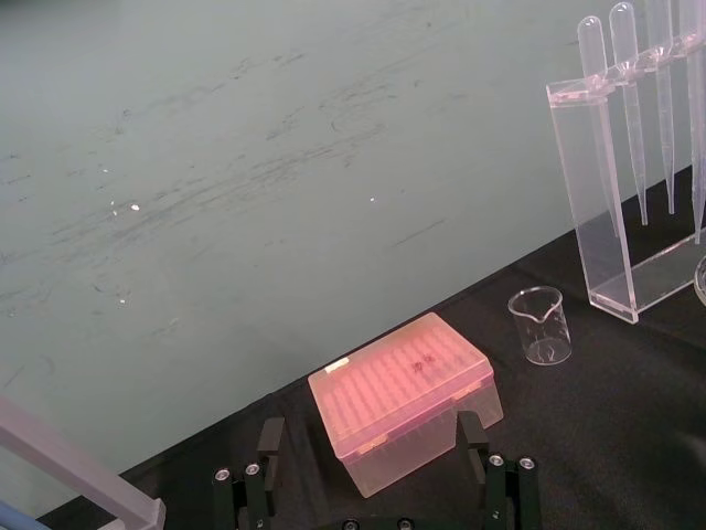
distance camera to the surface at (x=349, y=499):
30.9 cm
distance camera to the surface at (x=43, y=357):
60.7 cm
camera depth of the surface at (x=21, y=504):
66.5 cm
the surface at (x=613, y=39) ↔ the surface at (x=519, y=234) distance:
51.5 cm
